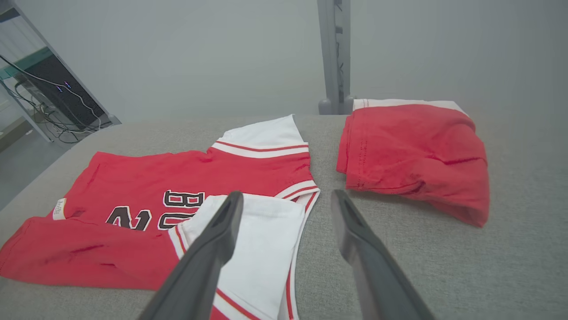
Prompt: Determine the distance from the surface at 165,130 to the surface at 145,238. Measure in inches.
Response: 11.1

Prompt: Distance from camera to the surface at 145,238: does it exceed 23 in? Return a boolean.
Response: false

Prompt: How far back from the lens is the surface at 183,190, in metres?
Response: 0.309

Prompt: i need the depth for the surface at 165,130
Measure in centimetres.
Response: 45.4

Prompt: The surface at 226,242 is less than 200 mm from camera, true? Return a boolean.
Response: true

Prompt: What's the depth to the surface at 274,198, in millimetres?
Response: 247

